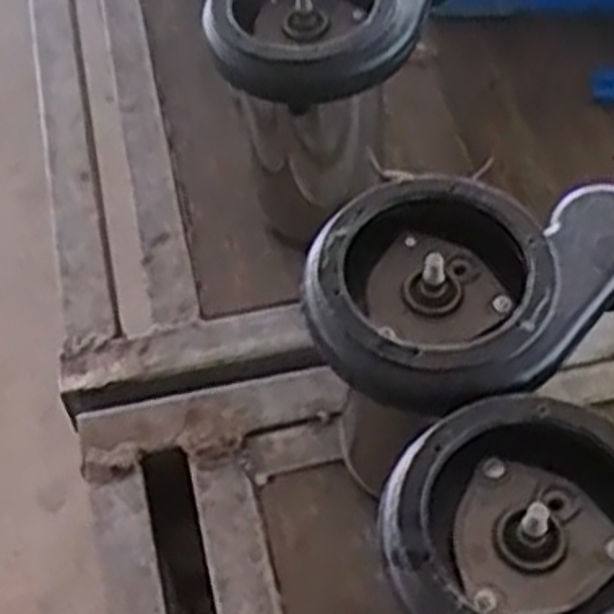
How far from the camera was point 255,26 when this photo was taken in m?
0.641

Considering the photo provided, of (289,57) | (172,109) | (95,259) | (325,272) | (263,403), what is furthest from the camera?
(172,109)

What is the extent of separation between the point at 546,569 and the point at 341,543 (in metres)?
0.193

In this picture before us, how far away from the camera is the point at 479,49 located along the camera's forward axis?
0.890 meters

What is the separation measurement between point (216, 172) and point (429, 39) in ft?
0.755

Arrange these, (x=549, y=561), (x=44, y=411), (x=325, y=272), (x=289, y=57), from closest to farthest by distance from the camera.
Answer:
(x=549, y=561) → (x=325, y=272) → (x=289, y=57) → (x=44, y=411)

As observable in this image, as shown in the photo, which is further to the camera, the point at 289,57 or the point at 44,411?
the point at 44,411

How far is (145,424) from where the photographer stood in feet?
2.171

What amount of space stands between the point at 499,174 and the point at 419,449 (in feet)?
1.282

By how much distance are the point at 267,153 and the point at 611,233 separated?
11.50 inches

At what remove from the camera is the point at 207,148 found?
2.711ft

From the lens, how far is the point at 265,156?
0.722 meters

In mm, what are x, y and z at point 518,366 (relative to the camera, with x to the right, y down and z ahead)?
(94, 26, 463)

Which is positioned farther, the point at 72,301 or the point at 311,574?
the point at 72,301

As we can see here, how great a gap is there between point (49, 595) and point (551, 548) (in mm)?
1138

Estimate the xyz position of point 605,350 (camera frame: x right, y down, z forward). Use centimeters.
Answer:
(19.5, 2.8, 68.5)

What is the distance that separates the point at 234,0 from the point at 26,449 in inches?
44.75

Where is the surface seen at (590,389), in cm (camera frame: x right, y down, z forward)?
(18.2, 5.2, 67.2)

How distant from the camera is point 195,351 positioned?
689 mm

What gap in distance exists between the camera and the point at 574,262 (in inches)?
19.20

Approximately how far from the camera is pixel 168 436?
65.6 cm

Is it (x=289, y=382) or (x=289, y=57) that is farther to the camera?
(x=289, y=382)

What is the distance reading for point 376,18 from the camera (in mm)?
615
